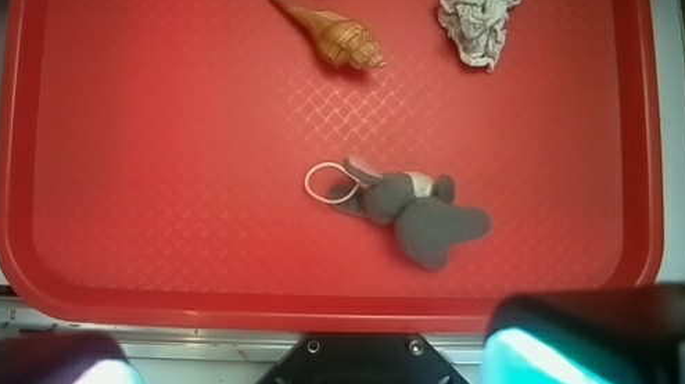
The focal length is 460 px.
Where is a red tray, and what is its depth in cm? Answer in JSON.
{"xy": [20, 229], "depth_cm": 26.3}
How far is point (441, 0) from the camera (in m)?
0.276
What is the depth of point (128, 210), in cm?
27.1
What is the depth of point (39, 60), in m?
0.276
